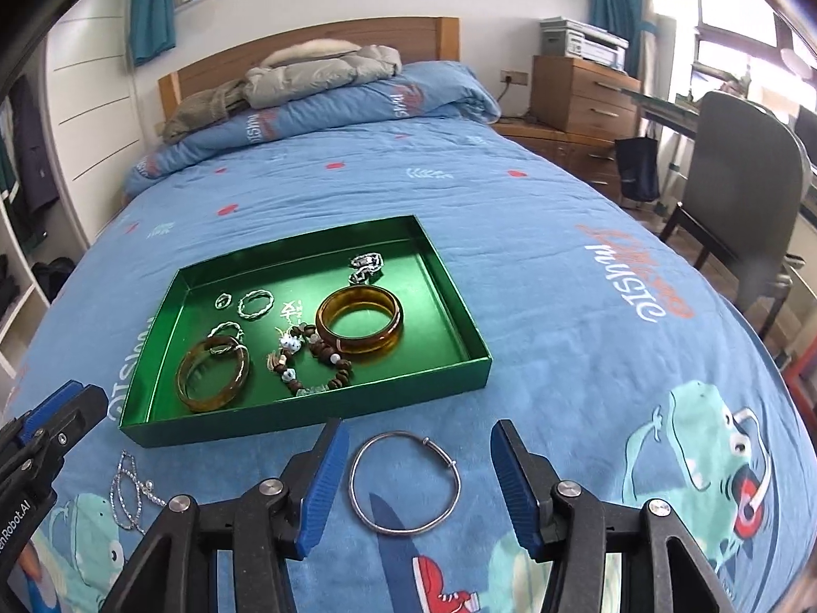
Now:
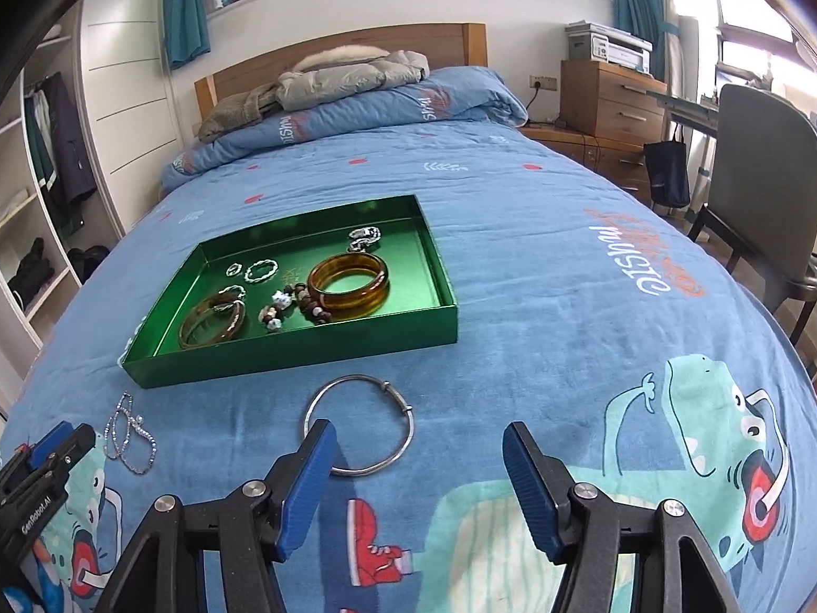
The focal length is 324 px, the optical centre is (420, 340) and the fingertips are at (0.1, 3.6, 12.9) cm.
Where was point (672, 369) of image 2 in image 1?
[674, 399]
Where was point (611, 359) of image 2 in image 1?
[623, 395]
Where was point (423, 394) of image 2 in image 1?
[462, 446]
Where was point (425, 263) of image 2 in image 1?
[437, 295]
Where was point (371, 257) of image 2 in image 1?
[380, 291]
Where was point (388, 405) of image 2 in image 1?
[430, 461]
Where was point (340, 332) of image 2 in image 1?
[368, 387]
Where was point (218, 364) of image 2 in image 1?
[233, 425]
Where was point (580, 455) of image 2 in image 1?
[608, 493]
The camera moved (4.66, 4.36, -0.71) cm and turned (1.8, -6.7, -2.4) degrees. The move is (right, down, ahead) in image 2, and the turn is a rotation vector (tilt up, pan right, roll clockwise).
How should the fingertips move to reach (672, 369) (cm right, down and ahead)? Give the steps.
Match in image 1: (674, 399)
Lens distortion: too large to triangulate
Depth ≈ 18.7 cm
Right of the camera ≈ 18.8 cm
Down from the camera ≈ 2.2 cm
From the fingertips = (right, down, depth) − fingertips = (18.8, 2.2, 18.7) − (0.1, 3.6, 12.9) = (18.7, -1.4, 5.8) cm
Between the fingers? no
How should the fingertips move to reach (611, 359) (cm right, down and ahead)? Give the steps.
Match in image 1: (623, 395)
Lens distortion: too large to triangulate
Depth ≈ 20.8 cm
Right of the camera ≈ 14.1 cm
Down from the camera ≈ 1.4 cm
From the fingertips = (right, down, depth) − fingertips = (14.1, 1.4, 20.8) − (0.1, 3.6, 12.9) = (14.0, -2.2, 7.9) cm
Between the fingers? no
